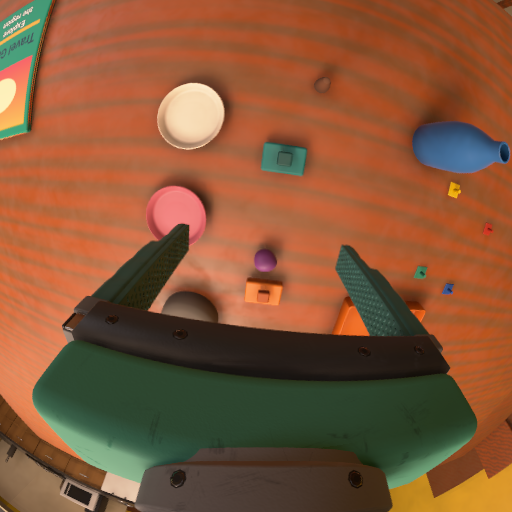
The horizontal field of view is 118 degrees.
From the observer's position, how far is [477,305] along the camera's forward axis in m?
0.445

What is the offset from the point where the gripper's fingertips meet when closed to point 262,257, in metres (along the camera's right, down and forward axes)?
(0.002, 0.010, 0.169)

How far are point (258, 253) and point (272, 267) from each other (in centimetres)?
3.0

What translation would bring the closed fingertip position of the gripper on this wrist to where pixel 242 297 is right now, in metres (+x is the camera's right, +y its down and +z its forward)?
(-0.032, 0.082, 0.232)

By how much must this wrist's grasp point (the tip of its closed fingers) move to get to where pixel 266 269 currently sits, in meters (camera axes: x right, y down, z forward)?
(0.009, 0.028, 0.170)

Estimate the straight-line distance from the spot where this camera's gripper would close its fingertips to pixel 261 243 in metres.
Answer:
0.191

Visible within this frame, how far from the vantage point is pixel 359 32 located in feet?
0.823

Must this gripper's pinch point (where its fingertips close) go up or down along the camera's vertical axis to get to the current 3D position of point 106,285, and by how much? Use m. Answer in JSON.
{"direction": "down", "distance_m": 0.022}

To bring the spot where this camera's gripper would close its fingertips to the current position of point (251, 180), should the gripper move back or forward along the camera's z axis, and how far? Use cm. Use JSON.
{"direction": "forward", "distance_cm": 15.0}

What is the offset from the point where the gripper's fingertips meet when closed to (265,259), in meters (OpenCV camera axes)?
(0.007, 0.013, 0.168)

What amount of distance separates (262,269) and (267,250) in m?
0.031

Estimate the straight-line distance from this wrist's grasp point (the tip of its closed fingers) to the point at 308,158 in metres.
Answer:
0.203

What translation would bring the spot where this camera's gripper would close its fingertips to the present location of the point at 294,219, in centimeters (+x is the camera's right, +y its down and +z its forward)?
(5.2, -4.9, 17.3)

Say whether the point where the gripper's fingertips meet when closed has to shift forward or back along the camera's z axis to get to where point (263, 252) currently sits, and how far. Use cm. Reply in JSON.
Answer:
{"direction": "forward", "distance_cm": 17.3}

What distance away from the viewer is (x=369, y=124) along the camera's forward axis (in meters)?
0.315

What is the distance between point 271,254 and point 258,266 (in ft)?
0.089

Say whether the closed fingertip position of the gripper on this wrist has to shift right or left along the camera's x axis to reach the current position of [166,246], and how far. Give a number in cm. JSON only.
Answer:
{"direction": "left", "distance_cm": 6.6}

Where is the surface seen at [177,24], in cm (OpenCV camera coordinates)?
(-12.2, -35.9, 25.3)

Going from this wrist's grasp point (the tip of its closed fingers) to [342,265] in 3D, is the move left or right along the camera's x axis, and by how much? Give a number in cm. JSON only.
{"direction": "right", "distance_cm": 6.3}

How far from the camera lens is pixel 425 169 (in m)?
0.335
